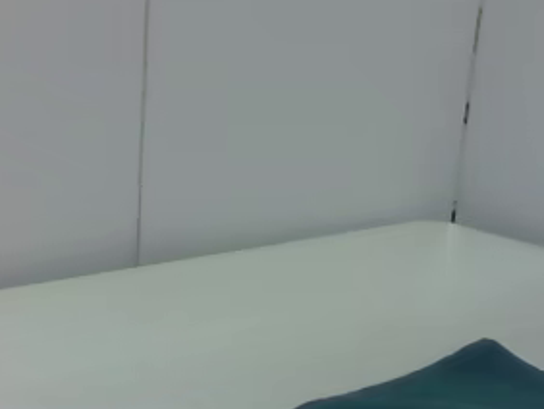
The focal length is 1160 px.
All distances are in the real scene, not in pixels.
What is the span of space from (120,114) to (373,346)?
0.291 metres

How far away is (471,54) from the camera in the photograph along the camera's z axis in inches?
46.68

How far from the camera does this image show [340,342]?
793mm

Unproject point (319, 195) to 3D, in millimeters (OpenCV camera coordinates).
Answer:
(45, -8, 1103)

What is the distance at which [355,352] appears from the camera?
77.2 cm

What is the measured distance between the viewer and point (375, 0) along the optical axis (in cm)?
108.4

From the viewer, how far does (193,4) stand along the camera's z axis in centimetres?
95.3

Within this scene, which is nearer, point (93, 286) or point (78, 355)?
point (78, 355)

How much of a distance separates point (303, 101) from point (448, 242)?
0.201 meters

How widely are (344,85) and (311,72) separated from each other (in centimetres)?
4.5

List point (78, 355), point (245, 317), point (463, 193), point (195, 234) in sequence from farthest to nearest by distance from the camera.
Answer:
point (463, 193) > point (195, 234) > point (245, 317) > point (78, 355)

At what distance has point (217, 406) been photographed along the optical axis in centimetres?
65.9

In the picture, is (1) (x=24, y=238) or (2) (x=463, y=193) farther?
(2) (x=463, y=193)

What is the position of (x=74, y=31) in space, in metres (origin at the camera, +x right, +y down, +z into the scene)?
(-0.149, -0.130, 0.887)

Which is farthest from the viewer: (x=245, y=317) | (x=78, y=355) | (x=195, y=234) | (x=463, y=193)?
(x=463, y=193)

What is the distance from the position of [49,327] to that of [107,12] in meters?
0.259

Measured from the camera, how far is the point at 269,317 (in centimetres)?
83.8

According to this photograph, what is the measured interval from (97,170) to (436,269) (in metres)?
0.306

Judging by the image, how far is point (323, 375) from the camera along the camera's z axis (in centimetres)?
72.4

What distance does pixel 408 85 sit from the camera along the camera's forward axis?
1.141 metres

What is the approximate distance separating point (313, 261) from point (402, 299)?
0.121 meters

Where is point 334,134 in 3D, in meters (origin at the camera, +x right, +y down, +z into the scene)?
(0.058, -0.065, 1.095)

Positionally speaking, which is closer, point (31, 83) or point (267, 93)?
point (31, 83)
